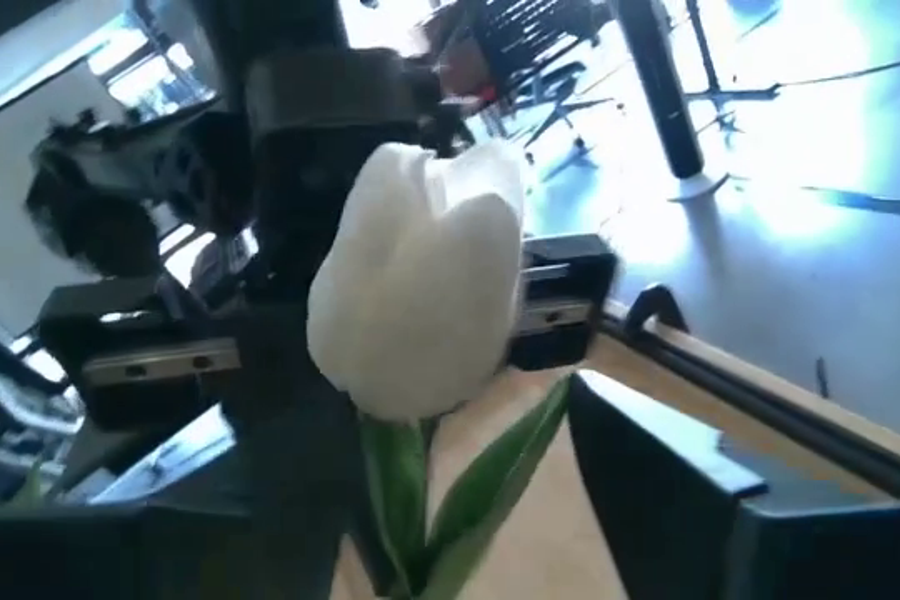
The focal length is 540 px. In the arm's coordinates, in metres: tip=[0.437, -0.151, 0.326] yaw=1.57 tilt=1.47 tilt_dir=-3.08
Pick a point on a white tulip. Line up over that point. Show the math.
White tulip: at (415, 294)
Going straight down, the gripper lands at: (477, 392)
Gap right in the image ~ 0.000 m
Gap up in the image ~ -0.001 m
Image right, in the arm's axes = (cos(yaw), sin(yaw)) = (cos(1.57), sin(1.57)) = (0.001, 1.000)
Image up, in the arm's axes = (-sin(yaw), cos(yaw)) = (-1.000, 0.001)
Move = gap right * image right + gap up * image up = 0.000 * (0.001, 1.000) + (-0.001) * (-1.000, 0.001) = (0.001, 0.000) m
Target = tip + move = (0.437, -0.151) + (0.001, 0.000) = (0.438, -0.151) m
Distance to move = sqrt(0.001**2 + 0.000**2) = 0.001 m
Lined up before moving (within 0.02 m)? 0.001 < 0.02, so yes
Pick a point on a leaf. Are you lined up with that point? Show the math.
Leaf: at (392, 444)
Going straight down, the gripper lands at: (477, 392)
Gap right in the image ~ -0.023 m
Gap up in the image ~ 0.002 m
Image right, in the arm's axes = (cos(yaw), sin(yaw)) = (cos(1.57), sin(1.57)) = (0.001, 1.000)
Image up, in the arm's axes = (-sin(yaw), cos(yaw)) = (-1.000, 0.001)
Move = gap right * image right + gap up * image up = -0.023 * (0.001, 1.000) + 0.002 * (-1.000, 0.001) = (-0.002, -0.023) m
Target = tip + move = (0.437, -0.151) + (-0.002, -0.023) = (0.435, -0.174) m
Distance to move = sqrt((-0.002)**2 + (-0.023)**2) = 0.023 m
Lined up (within 0.02 m)? 0.023 >= 0.02, so no
